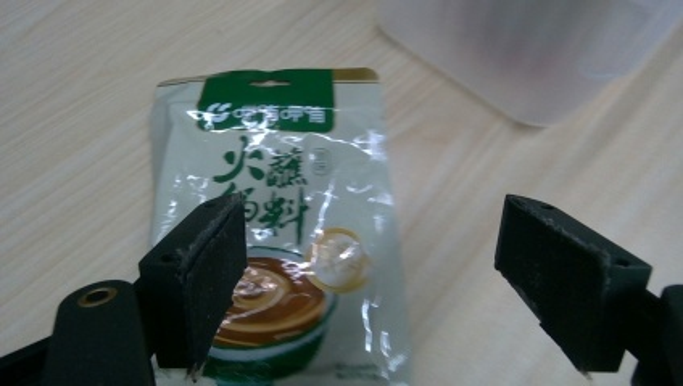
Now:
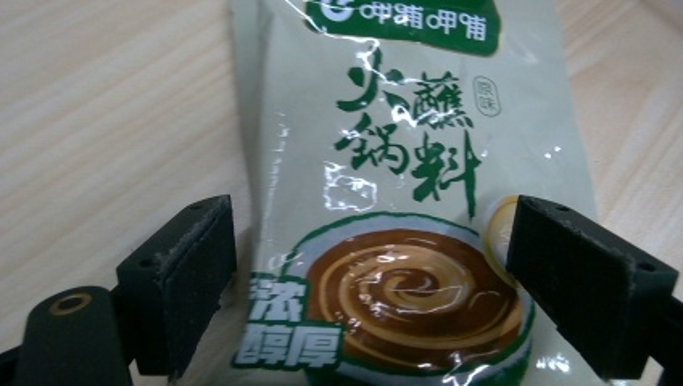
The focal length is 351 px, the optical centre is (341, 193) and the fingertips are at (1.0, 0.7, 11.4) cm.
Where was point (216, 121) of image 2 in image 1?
[139, 195]
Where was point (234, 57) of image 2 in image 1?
[153, 151]
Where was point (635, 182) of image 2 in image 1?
[430, 212]
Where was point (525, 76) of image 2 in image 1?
[351, 144]
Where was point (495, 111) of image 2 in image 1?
[325, 172]
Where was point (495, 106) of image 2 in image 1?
[325, 168]
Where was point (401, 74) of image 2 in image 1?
[261, 153]
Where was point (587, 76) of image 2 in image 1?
[403, 137]
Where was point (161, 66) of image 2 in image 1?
[106, 162]
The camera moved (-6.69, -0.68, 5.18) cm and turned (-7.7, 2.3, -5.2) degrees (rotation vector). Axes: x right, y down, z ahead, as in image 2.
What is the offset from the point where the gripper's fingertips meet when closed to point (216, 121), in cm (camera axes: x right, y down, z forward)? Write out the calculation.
Same point in image 1: (139, 195)
Lens distortion: small
Without the rotation = (139, 195) rotated by (7.7, -2.3, 5.2) degrees = (120, 127)
Disparity in x = 120 − 216 = -96 px
Pixels from centre = 120 − 341 = -221 px
Depth = (focal length × move right − pixels from centre × move ahead) ÷ disparity = (351 × (-6.69) − (-221) × 5.18) ÷ (-96) = (-2348.19 − (-1144.78)) ÷ (-96) = -1203.41 ÷ (-96) = 12.5 cm
Right of the camera = (x − centre x) × depth ÷ focal length = (216 − 341) × 12.5 ÷ 351 = -4.5 cm
Down from the camera = (y − centre y) × depth ÷ focal length = (121 − 193) × 12.5 ÷ 351 = -2.6 cm
Offset = (right, down, depth) − fingertips = (-4.5, -2.6, 12.5) − (1.0, 0.7, 11.4) = (-5.5, -3.3, 1.1) cm
Between the fingers? no
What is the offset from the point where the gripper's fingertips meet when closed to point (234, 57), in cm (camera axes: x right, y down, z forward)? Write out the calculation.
Same point in image 1: (153, 151)
Lens distortion: small
Without the rotation = (153, 151) rotated by (7.7, -2.3, 5.2) degrees = (136, 82)
Disparity in x = 136 − 234 = -98 px
Pixels from centre = 136 − 341 = -205 px
Depth = (focal length × move right − pixels from centre × move ahead) ÷ disparity = (351 × (-6.69) − (-205) × 5.18) ÷ (-98) = (-2348.19 − (-1061.9)) ÷ (-98) = -1286.29 ÷ (-98) = 13.1 cm
Right of the camera = (x − centre x) × depth ÷ focal length = (234 − 341) × 13.1 ÷ 351 = -4.0 cm
Down from the camera = (y − centre y) × depth ÷ focal length = (57 − 193) × 13.1 ÷ 351 = -5.1 cm
Offset = (right, down, depth) − fingertips = (-4.0, -5.1, 13.1) − (1.0, 0.7, 11.4) = (-5.0, -5.8, 1.7) cm
Between the fingers? no
